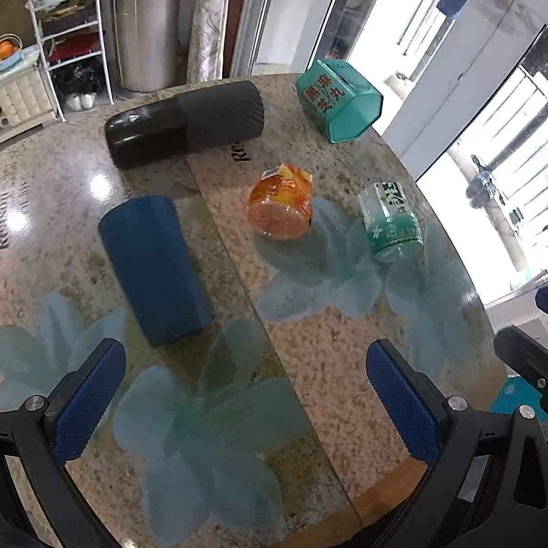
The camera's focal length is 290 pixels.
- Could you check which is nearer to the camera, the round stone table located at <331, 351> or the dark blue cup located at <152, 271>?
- the dark blue cup
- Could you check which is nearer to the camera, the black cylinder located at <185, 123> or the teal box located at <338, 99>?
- the black cylinder
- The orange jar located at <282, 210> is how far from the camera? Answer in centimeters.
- 25.8 centimeters
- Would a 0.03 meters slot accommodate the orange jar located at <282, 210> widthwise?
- no
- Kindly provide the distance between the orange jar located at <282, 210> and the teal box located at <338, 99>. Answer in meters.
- 0.195 meters
